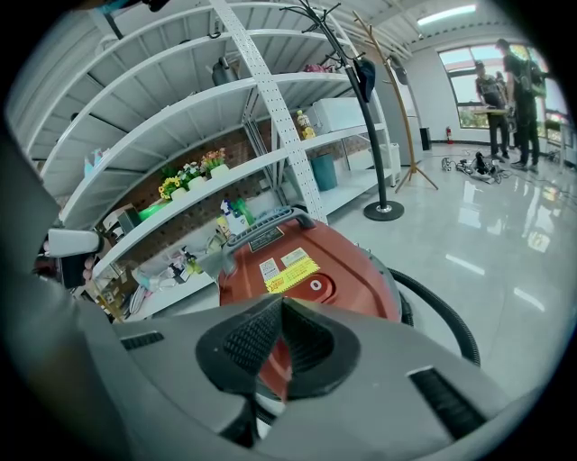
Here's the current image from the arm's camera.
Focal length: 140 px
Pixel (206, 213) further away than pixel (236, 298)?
yep
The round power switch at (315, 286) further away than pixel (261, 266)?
nope
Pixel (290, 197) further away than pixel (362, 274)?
yep
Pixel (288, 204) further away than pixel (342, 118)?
yep
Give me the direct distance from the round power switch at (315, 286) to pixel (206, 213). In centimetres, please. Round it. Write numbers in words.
one hundred thirty-two centimetres
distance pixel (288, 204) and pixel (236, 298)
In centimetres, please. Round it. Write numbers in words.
one hundred twenty-seven centimetres
